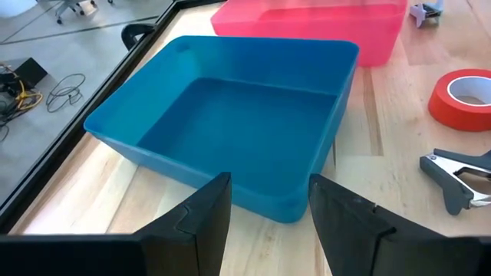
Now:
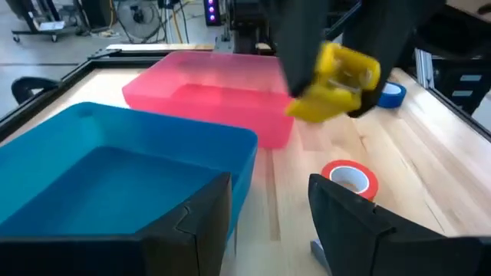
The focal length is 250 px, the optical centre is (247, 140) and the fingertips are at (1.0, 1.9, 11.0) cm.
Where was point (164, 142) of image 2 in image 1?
[257, 67]
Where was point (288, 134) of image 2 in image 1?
[392, 47]
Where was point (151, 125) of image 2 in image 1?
[244, 50]
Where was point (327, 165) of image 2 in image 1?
[444, 77]
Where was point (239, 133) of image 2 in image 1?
[338, 48]
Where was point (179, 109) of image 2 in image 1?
[269, 32]
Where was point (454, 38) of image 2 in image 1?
out of view
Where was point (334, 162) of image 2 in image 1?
[452, 73]
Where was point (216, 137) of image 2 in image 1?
[312, 55]
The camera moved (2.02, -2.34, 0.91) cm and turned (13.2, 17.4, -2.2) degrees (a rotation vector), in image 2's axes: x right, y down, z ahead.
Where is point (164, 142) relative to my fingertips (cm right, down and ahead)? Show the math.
In image 1: (257, 67)
Lens distortion: small
Corrected for the turn = (257, 67) rotated by (-13.2, -17.4, 2.2) degrees = (182, 125)
Disparity in x = 182 - 164 = 18 px
Pixels from centre = 182 - 247 = -65 px
Depth = (focal length · move right - pixels from centre · move ahead) / disparity = (250 · 2.02 - (-65) · 0.91) / 18 = (505 - (-59.15)) / 18 = 564.15 / 18 = 31.3 cm
Right of the camera = (x - centre x) · depth / focal length = (164 - 247) · 31.3 / 250 = -10.4 cm
Down from the camera = (y - centre y) · depth / focal length = (142 - 140) · 31.3 / 250 = 0.3 cm
From the fingertips = (right, down, depth) - fingertips = (-10.4, 0.3, 31.3) - (1.0, 1.9, 11.0) = (-11.4, -1.6, 20.3) cm
Between the fingers? no
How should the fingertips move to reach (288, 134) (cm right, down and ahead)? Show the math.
In image 1: (392, 47)
Lens distortion: small, but the parallax is too slight for a reliable depth
Depth by eye ≈ 34.2 cm
Right of the camera = (x - centre x) · depth / focal length = (288 - 247) · 34.2 / 250 = 5.6 cm
Down from the camera = (y - centre y) · depth / focal length = (134 - 140) · 34.2 / 250 = -0.8 cm
From the fingertips = (right, down, depth) - fingertips = (5.6, -0.8, 34.2) - (1.0, 1.9, 11.0) = (4.6, -2.7, 23.2) cm
Between the fingers? no
